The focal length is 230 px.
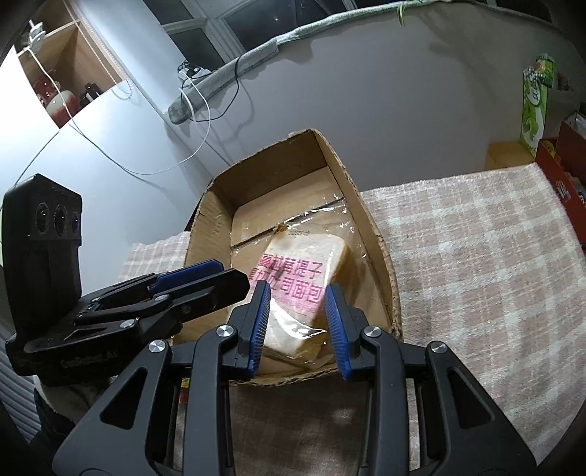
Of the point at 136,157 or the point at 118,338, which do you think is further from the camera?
the point at 136,157

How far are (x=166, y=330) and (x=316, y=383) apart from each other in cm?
12.1

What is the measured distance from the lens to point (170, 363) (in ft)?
0.204

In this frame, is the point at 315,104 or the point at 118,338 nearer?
the point at 118,338

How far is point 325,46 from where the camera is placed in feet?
1.238

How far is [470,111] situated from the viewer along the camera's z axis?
1.296ft

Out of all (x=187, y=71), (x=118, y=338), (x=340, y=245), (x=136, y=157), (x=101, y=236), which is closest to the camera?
(x=118, y=338)

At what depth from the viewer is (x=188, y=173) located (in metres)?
0.686

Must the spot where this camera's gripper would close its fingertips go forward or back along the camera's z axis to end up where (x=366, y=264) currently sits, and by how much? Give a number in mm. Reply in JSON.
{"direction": "forward", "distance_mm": 51}

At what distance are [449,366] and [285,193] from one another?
26.6cm

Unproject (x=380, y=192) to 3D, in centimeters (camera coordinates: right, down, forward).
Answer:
(9.1, -4.1, 22.5)

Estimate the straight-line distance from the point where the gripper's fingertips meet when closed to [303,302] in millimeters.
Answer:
21

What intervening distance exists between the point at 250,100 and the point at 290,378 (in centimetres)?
61.4

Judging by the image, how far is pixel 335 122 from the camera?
21.13 inches

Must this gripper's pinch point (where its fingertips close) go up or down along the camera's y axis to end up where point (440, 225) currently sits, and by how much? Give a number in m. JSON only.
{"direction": "up", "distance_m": 0.042}

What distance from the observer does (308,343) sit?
0.429ft

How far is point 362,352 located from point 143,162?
69.3 centimetres

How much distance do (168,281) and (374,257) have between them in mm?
152

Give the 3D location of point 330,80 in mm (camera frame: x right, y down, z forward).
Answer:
(85, -361, 446)

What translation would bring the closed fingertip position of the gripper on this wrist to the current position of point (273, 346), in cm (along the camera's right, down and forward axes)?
(-1.5, 3.9, 0.6)

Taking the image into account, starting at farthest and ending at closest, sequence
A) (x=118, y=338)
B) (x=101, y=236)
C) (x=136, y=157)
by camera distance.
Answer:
(x=136, y=157), (x=101, y=236), (x=118, y=338)

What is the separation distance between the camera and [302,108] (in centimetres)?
52.2

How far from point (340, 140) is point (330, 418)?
60.6 centimetres

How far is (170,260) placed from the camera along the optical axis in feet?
1.112

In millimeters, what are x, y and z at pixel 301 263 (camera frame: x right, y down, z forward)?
(5, 24, 165)

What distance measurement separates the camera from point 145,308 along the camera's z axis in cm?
8.2

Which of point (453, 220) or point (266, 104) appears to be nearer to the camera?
point (453, 220)
